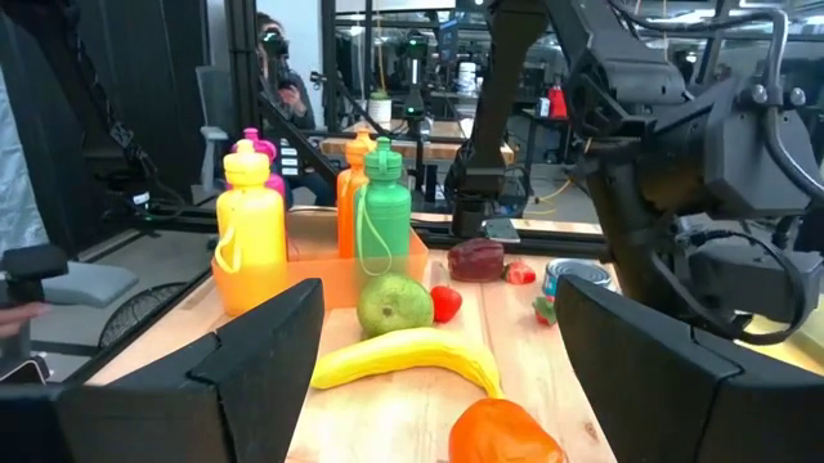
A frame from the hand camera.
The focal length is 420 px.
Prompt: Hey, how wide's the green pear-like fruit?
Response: The green pear-like fruit is approximately 0.076 m in width.

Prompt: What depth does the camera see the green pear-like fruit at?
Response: In this image, the depth of the green pear-like fruit is roughly 0.421 m.

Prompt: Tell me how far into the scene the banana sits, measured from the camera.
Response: The estimated depth of the banana from the camera is 0.394 m.

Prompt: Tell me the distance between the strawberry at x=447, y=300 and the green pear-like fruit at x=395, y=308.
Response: The vector from the strawberry at x=447, y=300 to the green pear-like fruit at x=395, y=308 has a length of 0.089 m.

